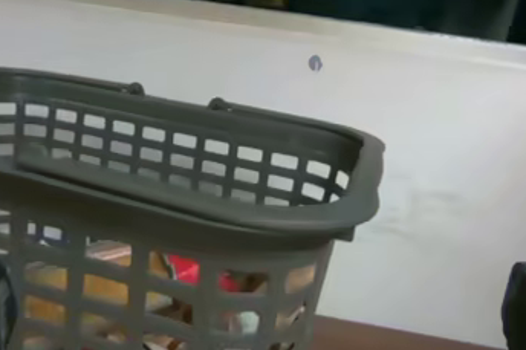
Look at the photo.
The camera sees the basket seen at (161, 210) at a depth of 221 mm.
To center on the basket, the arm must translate left.
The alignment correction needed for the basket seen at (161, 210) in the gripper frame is 45 mm to the left and 64 mm down.
